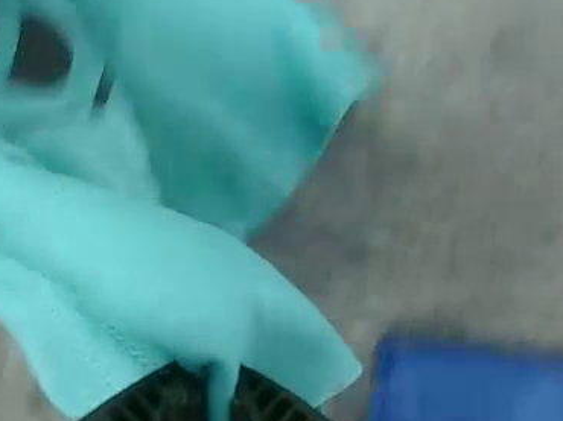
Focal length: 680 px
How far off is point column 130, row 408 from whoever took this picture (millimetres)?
Estimated at 115 millimetres.
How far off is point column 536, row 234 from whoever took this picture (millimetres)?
Estimated at 309 millimetres.
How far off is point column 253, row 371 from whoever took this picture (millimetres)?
Estimated at 127 millimetres.
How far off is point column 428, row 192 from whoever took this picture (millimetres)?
Estimated at 301 millimetres.
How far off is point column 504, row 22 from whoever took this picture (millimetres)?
Estimated at 314 millimetres.
